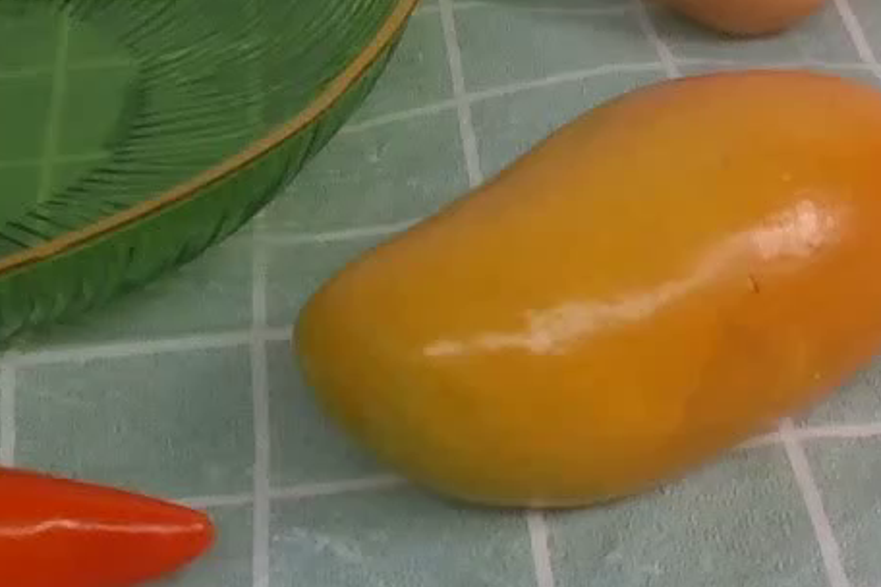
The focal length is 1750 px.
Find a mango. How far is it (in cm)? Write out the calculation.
Pixel: (704, 250)
Edges: (549, 133), (735, 443)
Size in the image = √((735 − 549)² + (443 − 133)²) = 362 px
Actual size ≈ 6.3 cm
Distance from the camera = focal length × actual size ÷ size in the image = 1750 × 6.3 ÷ 362 = 30.5 cm
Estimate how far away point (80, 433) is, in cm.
33.1
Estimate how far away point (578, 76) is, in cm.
40.8
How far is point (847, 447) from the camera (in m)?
0.312
